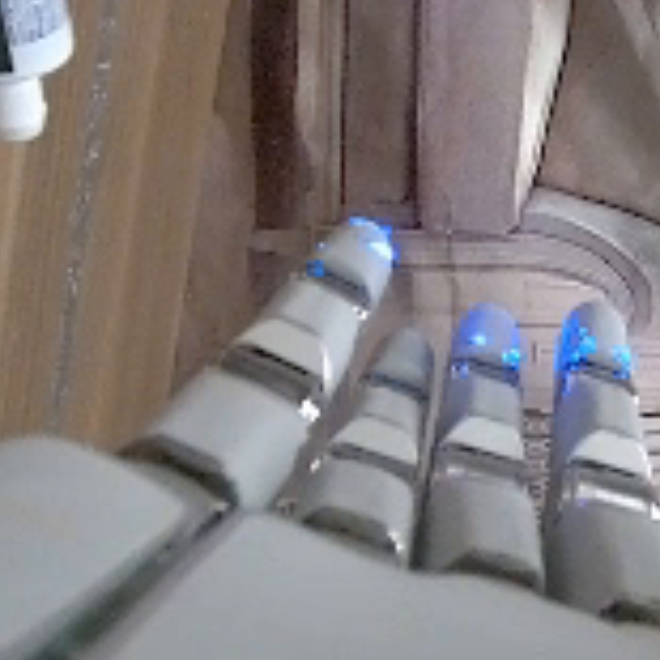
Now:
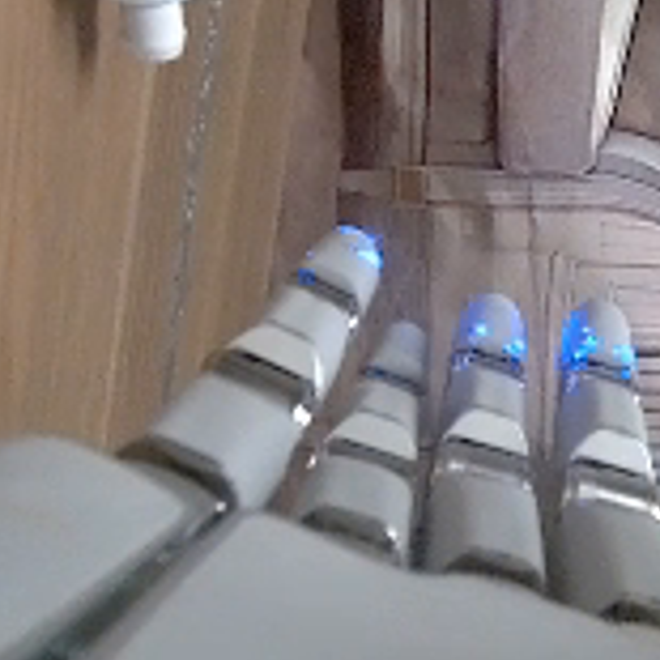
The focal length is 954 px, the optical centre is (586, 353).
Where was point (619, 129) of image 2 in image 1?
[544, 188]
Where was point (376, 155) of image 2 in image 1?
[291, 214]
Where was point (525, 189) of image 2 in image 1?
[446, 249]
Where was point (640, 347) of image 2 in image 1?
hidden
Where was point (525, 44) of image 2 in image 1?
[445, 102]
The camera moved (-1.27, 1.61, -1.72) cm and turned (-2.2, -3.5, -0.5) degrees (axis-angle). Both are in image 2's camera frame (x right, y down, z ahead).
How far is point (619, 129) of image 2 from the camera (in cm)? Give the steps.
In image 1: (544, 188)
Lens distortion: small, but non-square pixels can throw off triangulation
Depth ≈ 71.6 cm
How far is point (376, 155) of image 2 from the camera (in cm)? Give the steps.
In image 1: (291, 214)
Lens distortion: small, but non-square pixels can throw off triangulation
Depth ≈ 67.7 cm
